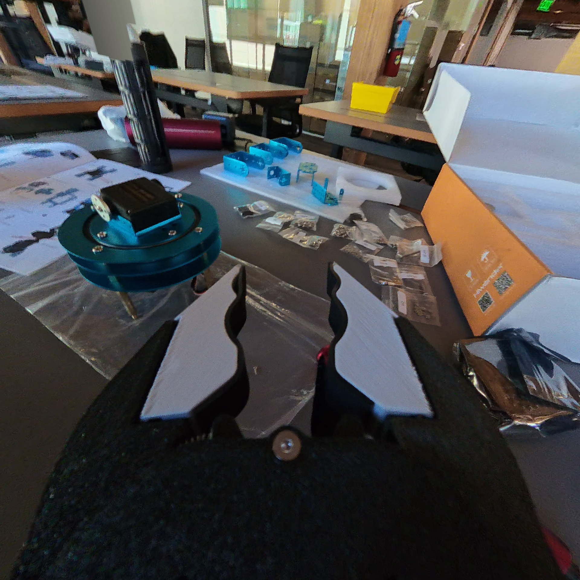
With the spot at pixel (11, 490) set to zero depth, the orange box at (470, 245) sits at 13.8 centimeters.
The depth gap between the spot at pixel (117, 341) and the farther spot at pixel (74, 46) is 219.5 centimeters.
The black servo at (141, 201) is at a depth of 18.8 centimeters.
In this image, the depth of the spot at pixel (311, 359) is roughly 21.0 centimeters.
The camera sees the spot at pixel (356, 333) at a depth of 8.5 centimeters.
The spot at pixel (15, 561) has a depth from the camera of 11.8 centimeters.
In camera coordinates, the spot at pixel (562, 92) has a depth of 51.0 centimeters.
